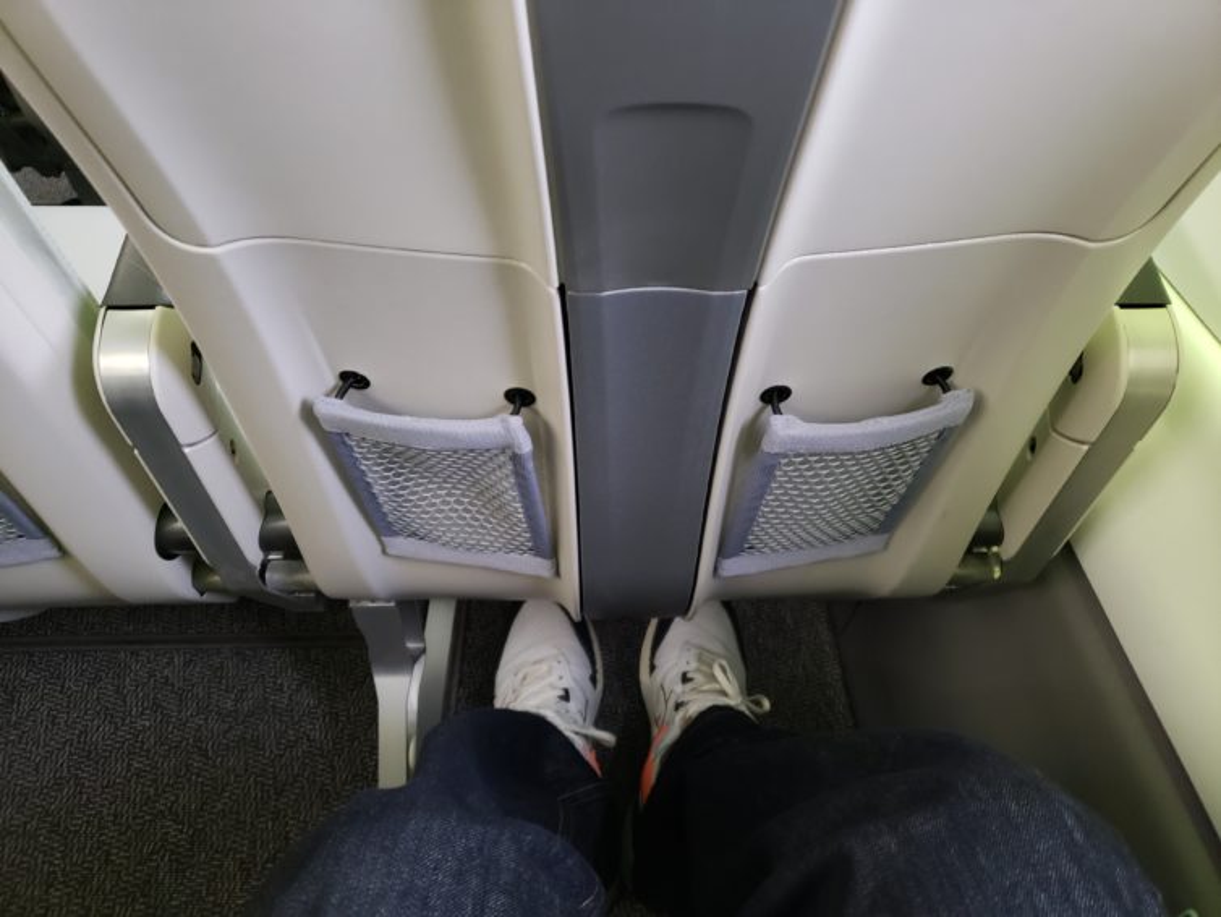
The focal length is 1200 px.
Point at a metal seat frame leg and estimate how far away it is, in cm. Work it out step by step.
Pixel: (407, 674)
Edges: (400, 784), (412, 601)
Apparent span = √((412 - 400)² + (784 - 601)²) = 183 px
Physical span ≈ 19.5 cm
Distance from the camera = focal length × physical span / apparent span = 1200 × 19.5 / 183 = 127.9 cm
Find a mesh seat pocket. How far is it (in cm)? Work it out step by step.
Pixel: (834, 486)
Edges: (718, 561), (974, 402)
Apparent span = √((974 - 718)² + (561 - 402)²) = 301 px
Physical span ≈ 22.3 cm
Distance from the camera = focal length × physical span / apparent span = 1200 × 22.3 / 301 = 88.9 cm
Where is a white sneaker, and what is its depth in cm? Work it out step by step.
Pixel: (690, 678)
Edges: (640, 801), (721, 605)
Apparent span = √((721 - 640)² + (801 - 605)²) = 212 px
Physical span ≈ 23.2 cm
Distance from the camera = focal length × physical span / apparent span = 1200 × 23.2 / 212 = 131.3 cm
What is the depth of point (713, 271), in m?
0.70
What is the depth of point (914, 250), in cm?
71.1
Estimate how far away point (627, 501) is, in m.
0.87
